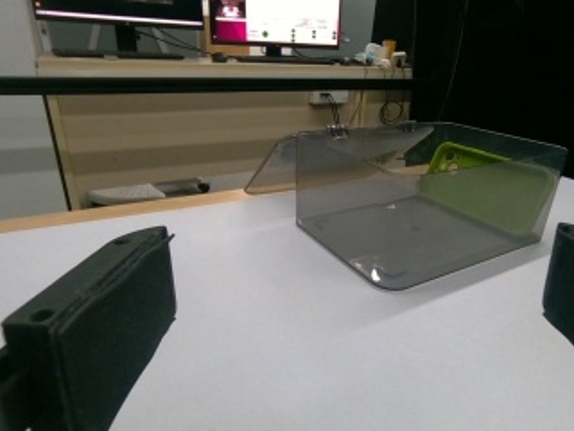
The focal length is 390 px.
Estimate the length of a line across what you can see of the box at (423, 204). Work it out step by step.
Actual size: about 25.4 cm
Opposite edges: (296, 211), (550, 199)
Size in the image = sqrt((550 - 296)^2 + (211 - 199)^2) = 254 px
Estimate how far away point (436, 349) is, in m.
0.253
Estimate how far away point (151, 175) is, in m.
1.408
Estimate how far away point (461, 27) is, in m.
1.298
